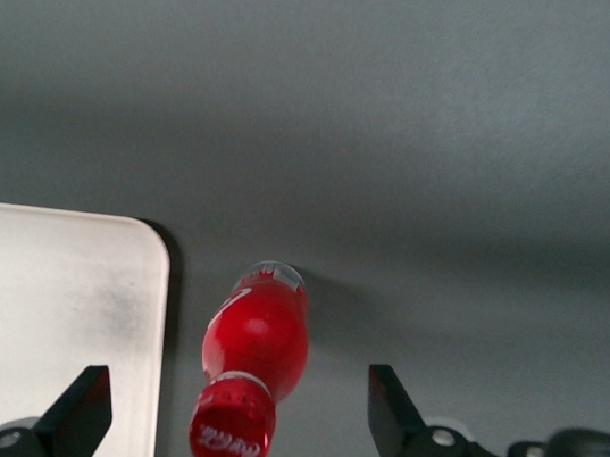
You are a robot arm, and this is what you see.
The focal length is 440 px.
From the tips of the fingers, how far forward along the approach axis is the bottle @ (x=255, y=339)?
roughly 2.9 cm
